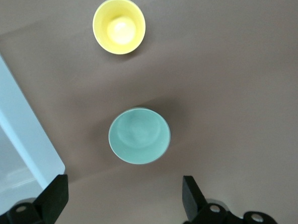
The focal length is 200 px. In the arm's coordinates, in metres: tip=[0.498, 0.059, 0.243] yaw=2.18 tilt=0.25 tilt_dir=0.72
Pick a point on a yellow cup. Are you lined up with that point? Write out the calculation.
Yellow cup: pixel (119, 25)
Where the gripper would land: (129, 94)
Gap right in the picture ≈ -0.013 m
Gap up in the picture ≈ 0.131 m
Picture right, in the arm's axes = (cos(yaw), sin(yaw)) = (cos(2.18), sin(2.18)) = (-0.572, 0.820)
Picture up, in the arm's axes = (-sin(yaw), cos(yaw)) = (-0.820, -0.572)
Move = gap right × picture right + gap up × picture up = -0.013 × (-0.572, 0.820) + 0.131 × (-0.820, -0.572) = (-0.100, -0.086) m
New position = tip + move = (0.498, 0.059) + (-0.100, -0.086) = (0.398, -0.027) m
Distance to move = √((-0.100)² + (-0.086)²) = 0.132 m
Lined up (within 0.02 m)? 0.132 ≥ 0.02, so no
